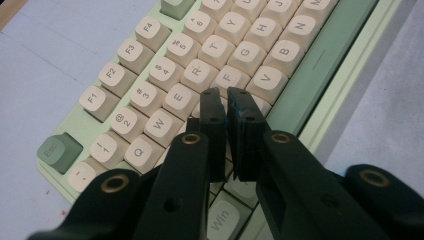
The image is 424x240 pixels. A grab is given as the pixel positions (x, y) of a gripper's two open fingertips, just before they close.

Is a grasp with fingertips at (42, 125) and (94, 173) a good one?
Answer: No

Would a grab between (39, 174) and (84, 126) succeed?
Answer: Yes

